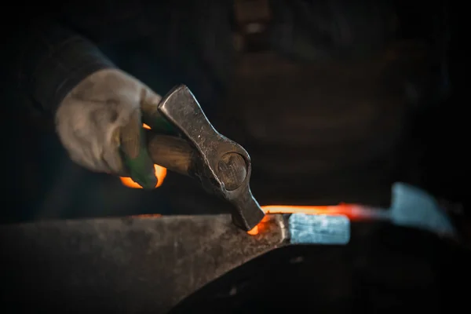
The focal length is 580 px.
The width of the work glove at (110, 125) is 12 centimeters.
The width across the hammer handle works out to 3 centimeters.
